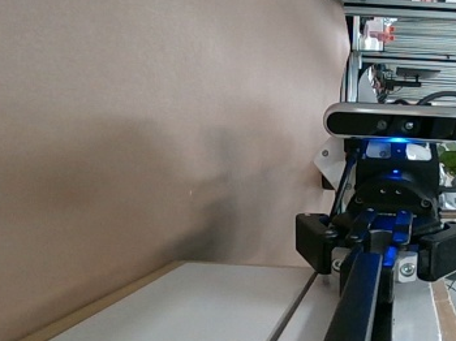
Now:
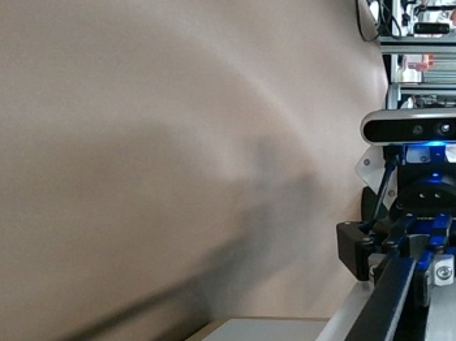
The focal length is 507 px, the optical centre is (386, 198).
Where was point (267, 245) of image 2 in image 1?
[226, 188]
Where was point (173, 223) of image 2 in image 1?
[126, 143]
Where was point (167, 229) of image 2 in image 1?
[119, 148]
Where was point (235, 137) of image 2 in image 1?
[193, 65]
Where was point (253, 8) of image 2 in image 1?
out of view
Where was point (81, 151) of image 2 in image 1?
[19, 37]
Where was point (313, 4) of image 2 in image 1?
out of view
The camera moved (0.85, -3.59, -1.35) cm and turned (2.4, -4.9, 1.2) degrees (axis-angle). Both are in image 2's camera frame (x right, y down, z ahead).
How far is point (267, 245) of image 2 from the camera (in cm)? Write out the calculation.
Match in image 1: (226, 188)
Lens distortion: small
Corrected for the turn = (226, 188) rotated by (-2.4, 4.9, -1.2) degrees = (273, 212)
Disparity in y = 212 - 245 = -33 px
Pixels from centre = 212 - 198 = 14 px
Depth = (focal length * move down - pixels from centre * move ahead) / disparity = (507 * (-3.59) - 14 * (-1.35)) / (-33) = (-1820.13 - (-18.9)) / (-33) = -1801.23 / (-33) = 54.6 cm
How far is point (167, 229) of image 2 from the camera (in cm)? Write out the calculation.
Match in image 1: (119, 148)
Lens distortion: small
Corrected for the turn = (119, 148) rotated by (-2.4, 4.9, -1.2) degrees = (172, 176)
Disparity in y = 176 - 229 = -53 px
Pixels from centre = 176 - 198 = -22 px
Depth = (focal length * move down - pixels from centre * move ahead) / disparity = (507 * (-3.59) - (-22) * (-1.35)) / (-53) = (-1820.13 - 29.7) / (-53) = -1849.83 / (-53) = 34.9 cm
